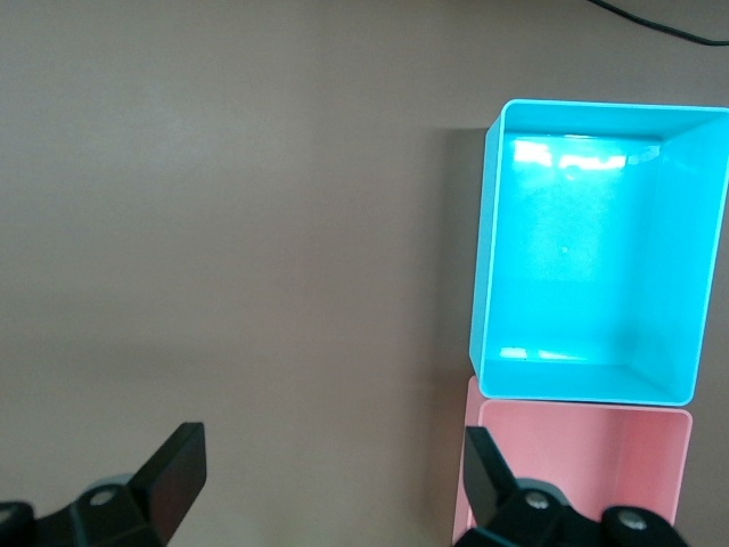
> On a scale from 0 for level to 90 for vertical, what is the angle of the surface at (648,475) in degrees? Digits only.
86
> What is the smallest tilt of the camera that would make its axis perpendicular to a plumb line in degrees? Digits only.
82
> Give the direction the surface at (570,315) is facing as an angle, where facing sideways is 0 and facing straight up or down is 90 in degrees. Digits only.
89
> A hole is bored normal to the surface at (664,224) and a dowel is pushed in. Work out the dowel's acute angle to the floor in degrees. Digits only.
2
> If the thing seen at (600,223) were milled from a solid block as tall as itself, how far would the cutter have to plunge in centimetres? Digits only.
10.4
